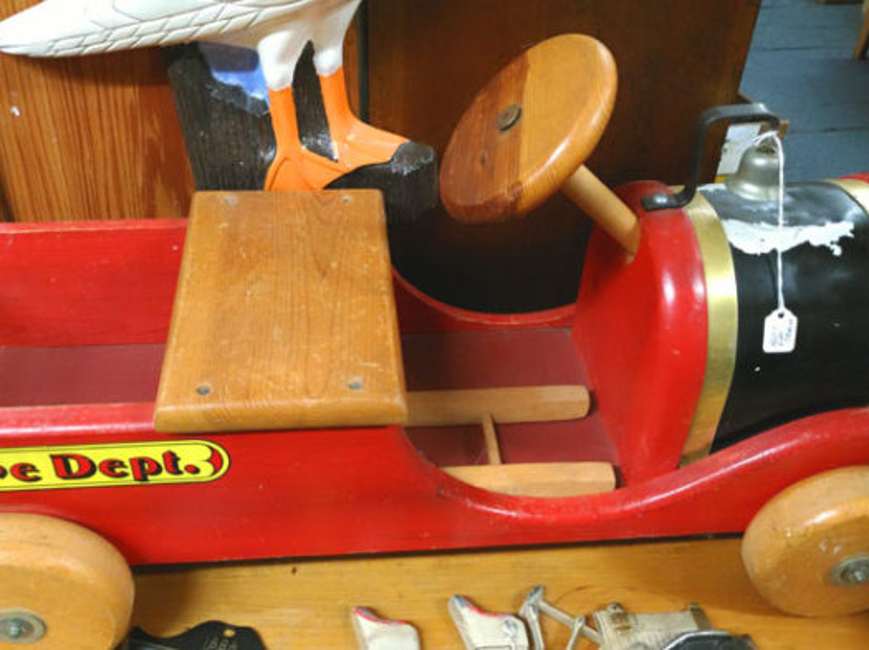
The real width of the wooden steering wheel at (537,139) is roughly 12.8 cm.
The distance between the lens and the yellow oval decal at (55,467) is 71.5 cm.
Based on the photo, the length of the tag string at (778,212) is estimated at 11.3 cm.
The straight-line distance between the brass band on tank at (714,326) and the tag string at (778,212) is 8.8 cm.
